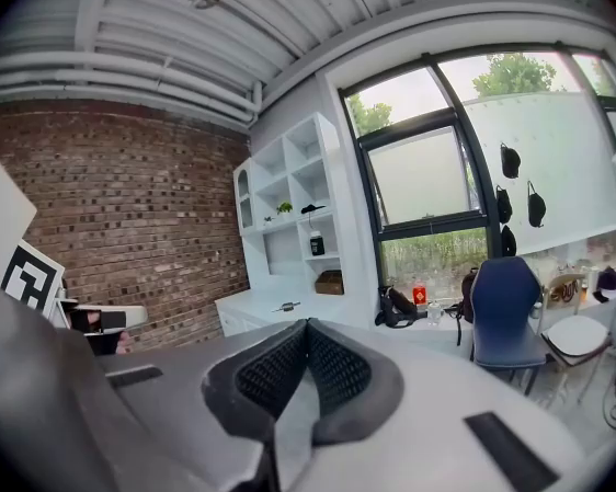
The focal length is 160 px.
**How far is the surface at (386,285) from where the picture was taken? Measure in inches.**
51.2 inches

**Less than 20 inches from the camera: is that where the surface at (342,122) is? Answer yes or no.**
no

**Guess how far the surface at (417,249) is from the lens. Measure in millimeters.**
1170 millimeters

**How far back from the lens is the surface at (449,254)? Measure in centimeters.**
102.7 centimeters

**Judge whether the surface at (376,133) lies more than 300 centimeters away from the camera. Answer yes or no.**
no

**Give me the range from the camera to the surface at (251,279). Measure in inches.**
58.1 inches

